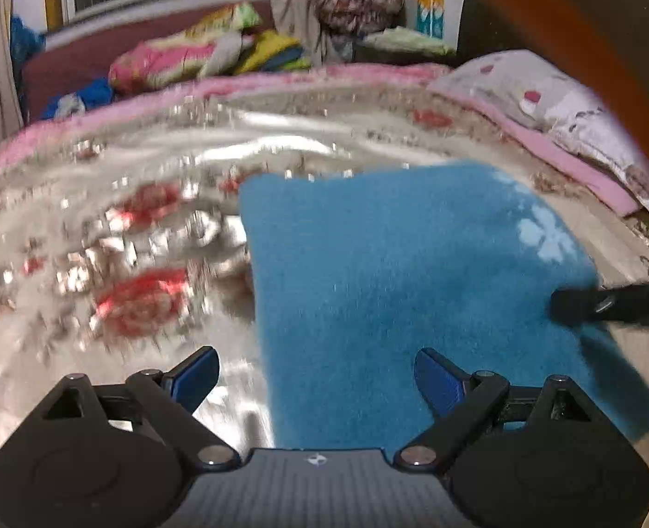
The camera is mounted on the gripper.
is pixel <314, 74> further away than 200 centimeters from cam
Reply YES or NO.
NO
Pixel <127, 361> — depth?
roughly 20.8 centimeters
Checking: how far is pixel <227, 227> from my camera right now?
roughly 33.2 centimeters
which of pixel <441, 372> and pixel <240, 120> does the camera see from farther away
pixel <240, 120>
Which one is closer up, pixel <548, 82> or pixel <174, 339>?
pixel <174, 339>
